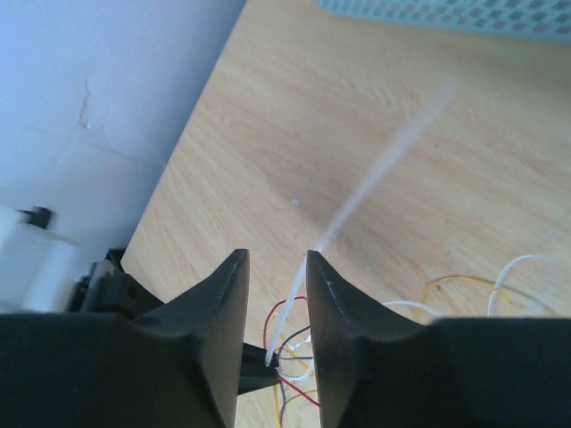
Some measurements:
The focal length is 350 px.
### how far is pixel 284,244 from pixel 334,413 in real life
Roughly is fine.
Just about 33cm.

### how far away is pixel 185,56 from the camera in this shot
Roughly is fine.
59cm from the camera.

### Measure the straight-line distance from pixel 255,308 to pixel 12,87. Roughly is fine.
Around 45cm, point to point.

